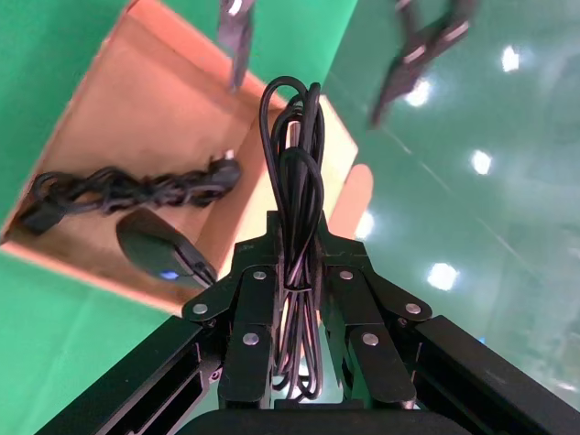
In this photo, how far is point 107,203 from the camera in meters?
0.347

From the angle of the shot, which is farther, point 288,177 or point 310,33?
point 310,33

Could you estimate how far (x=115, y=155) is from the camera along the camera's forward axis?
1.208 ft

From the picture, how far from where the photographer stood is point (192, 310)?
100 mm

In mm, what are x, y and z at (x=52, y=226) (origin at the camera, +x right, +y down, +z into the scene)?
(-209, 8, 340)

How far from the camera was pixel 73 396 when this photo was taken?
36.5 cm

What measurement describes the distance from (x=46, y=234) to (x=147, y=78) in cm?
17.2

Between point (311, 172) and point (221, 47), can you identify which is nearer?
point (311, 172)

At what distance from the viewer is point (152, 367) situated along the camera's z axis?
0.081 metres

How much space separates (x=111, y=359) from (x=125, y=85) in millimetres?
265

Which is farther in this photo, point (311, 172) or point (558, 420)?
point (311, 172)

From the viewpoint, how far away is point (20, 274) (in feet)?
1.082

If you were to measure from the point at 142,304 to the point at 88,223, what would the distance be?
99mm

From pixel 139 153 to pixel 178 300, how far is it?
0.148 meters

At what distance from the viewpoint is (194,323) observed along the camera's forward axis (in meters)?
0.095

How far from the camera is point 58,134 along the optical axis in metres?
0.335

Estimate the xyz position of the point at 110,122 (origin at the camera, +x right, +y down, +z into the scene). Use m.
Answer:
(-0.167, -0.088, 0.363)

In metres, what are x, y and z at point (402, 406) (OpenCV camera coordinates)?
(0.021, 0.035, 0.075)

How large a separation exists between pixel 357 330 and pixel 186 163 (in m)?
0.353

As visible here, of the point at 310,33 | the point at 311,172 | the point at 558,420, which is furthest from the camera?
the point at 310,33

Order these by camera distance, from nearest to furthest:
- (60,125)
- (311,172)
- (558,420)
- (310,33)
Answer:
(558,420)
(311,172)
(60,125)
(310,33)

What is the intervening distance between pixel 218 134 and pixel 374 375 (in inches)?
15.16

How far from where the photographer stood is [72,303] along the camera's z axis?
358 millimetres
